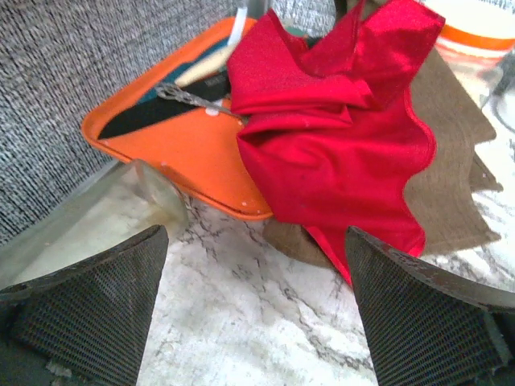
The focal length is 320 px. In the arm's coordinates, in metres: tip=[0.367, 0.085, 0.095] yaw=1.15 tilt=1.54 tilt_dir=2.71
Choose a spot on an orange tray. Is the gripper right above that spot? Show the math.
Orange tray: at (191, 146)
Spot straight below the gripper: (239, 300)
Offset right in the image ≈ -0.050 m
Offset up in the image ≈ 0.146 m
Image right, in the arm's axes = (cos(yaw), sin(yaw)) = (cos(1.15), sin(1.15)) = (0.408, 0.913)
Image up, in the arm's axes = (-sin(yaw), cos(yaw)) = (-0.913, 0.408)
Move = offset right * image right + offset up * image up = -0.050 * (0.408, 0.913) + 0.146 * (-0.913, 0.408) = (-0.154, 0.014) m
Target = tip + move = (0.367, 0.085) + (-0.154, 0.014) = (0.213, 0.099) m
Distance to move = sqrt((-0.154)^2 + 0.014^2) = 0.155 m
Lined up (within 0.02 m)? 0.155 >= 0.02, so no
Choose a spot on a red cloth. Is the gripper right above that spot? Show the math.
Red cloth: at (333, 142)
Spot straight below the gripper: (239, 300)
Offset right in the image ≈ 0.069 m
Offset up in the image ≈ 0.104 m
Image right, in the arm's axes = (cos(yaw), sin(yaw)) = (cos(1.15), sin(1.15)) = (0.408, 0.913)
Image up, in the arm's axes = (-sin(yaw), cos(yaw)) = (-0.913, 0.408)
Move = offset right * image right + offset up * image up = 0.069 * (0.408, 0.913) + 0.104 * (-0.913, 0.408) = (-0.067, 0.105) m
Target = tip + move = (0.367, 0.085) + (-0.067, 0.105) = (0.300, 0.190) m
Distance to move = sqrt((-0.067)^2 + 0.105^2) = 0.125 m
Lined up (within 0.02 m)? 0.125 >= 0.02, so no
